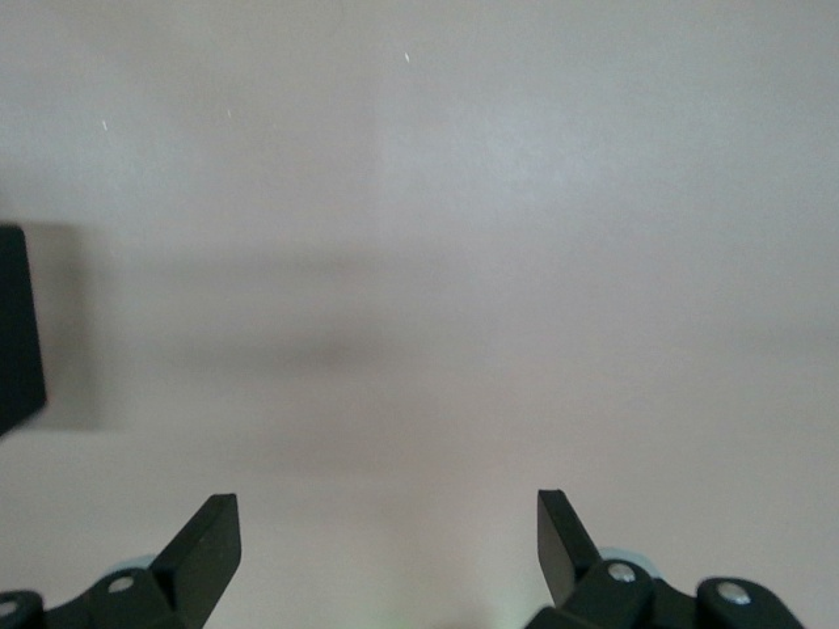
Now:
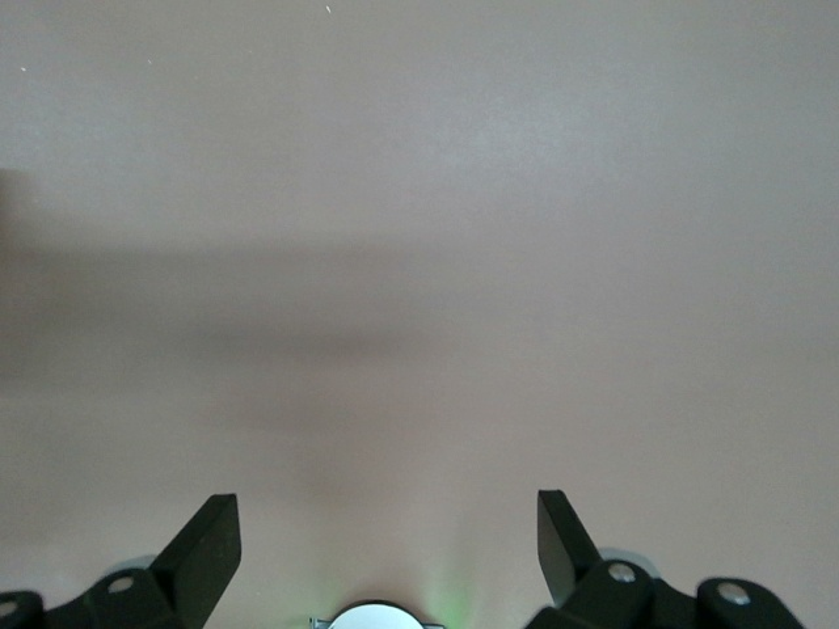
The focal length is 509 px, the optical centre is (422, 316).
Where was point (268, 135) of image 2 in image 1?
[347, 181]
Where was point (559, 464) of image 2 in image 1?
[638, 495]
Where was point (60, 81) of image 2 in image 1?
[141, 136]
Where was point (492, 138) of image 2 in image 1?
[570, 176]
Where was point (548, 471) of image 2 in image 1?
[627, 502]
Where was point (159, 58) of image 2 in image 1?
[238, 109]
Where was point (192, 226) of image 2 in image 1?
[269, 272]
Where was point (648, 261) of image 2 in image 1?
[724, 291]
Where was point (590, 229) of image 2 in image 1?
[667, 262]
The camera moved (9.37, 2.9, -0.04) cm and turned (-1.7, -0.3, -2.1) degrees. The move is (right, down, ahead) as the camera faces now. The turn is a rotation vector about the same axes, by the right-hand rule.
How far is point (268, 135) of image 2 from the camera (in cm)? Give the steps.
In image 1: (347, 181)
Lens distortion: small
Corrected for the turn = (347, 181) rotated by (1.7, 0.3, 2.1) degrees = (354, 162)
Shift in x = 354 - 268 = 86 px
Pixels from centre = 354 - 422 = -68 px
Depth = (focal length · move right - pixels from centre · move ahead) / shift = (509 · 9.37 - (-68) · (-0.04)) / 86 = (4769.33 - 2.72) / 86 = 4766.61 / 86 = 55.4 cm
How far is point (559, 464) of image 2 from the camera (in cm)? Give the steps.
In image 1: (638, 495)
Lens distortion: small
Corrected for the turn = (638, 495) rotated by (1.7, 0.3, 2.1) degrees = (633, 486)
Shift in x = 633 - 559 = 74 px
Pixels from centre = 633 - 422 = 211 px
Depth = (focal length · move right - pixels from centre · move ahead) / shift = (509 · 9.37 - 211 · (-0.04)) / 74 = (4769.33 - (-8.44)) / 74 = 4777.77 / 74 = 64.6 cm
